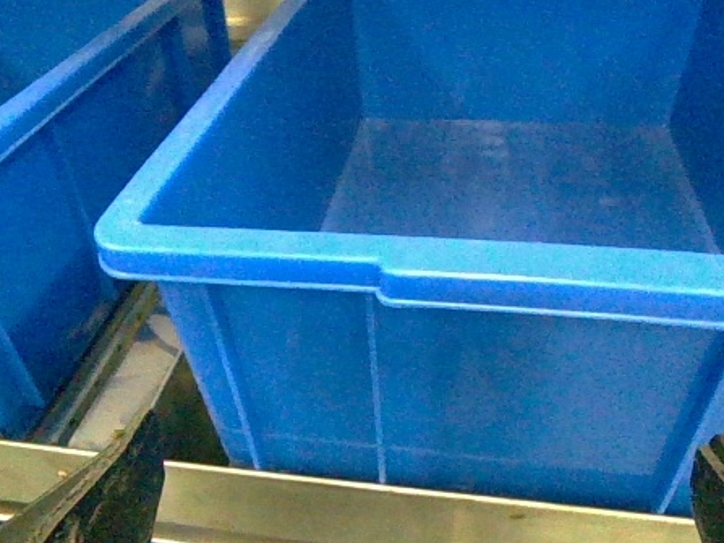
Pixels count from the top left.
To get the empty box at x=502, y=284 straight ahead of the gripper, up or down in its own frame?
Down
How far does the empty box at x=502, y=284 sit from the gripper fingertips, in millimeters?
Approx. 119 mm
